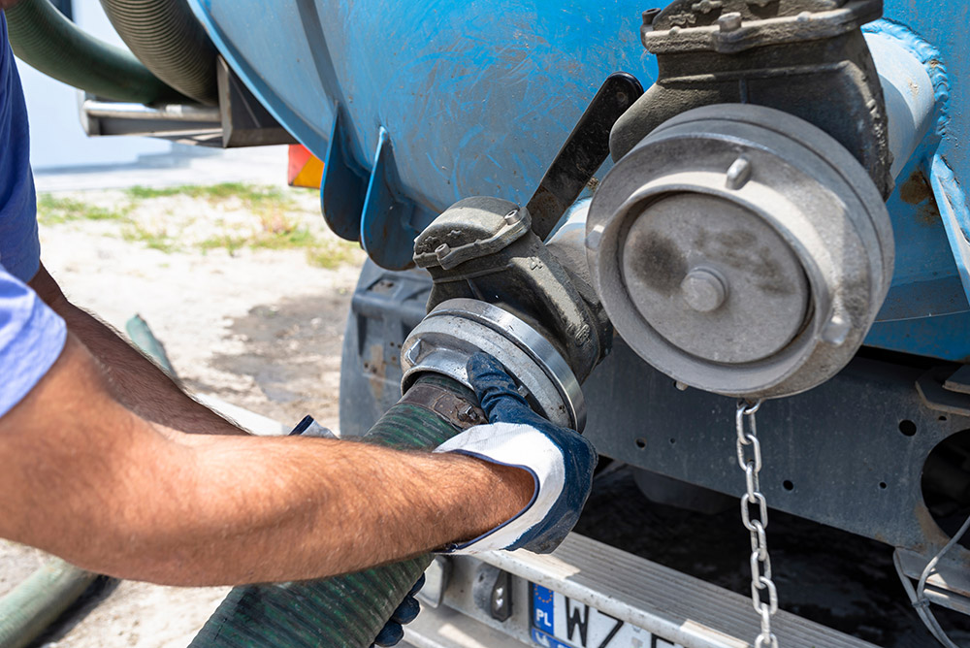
How big is the metal clamp located at (498,341) along its longest side, in cm?

14.6

Which object, the round metal cap located at (740,252) or the black valve lever, has more distance to the camera?

black valve lever

If you measured straight from the blue and white work glove located at (530,454) to the metal clamp located at (498,341) with a ruler, what would you get, in cm?

11.5

the round metal cap located at (740,252) how wide
Report lengths in cm.

21.0

The black valve lever: how wide, in cm?

3.5

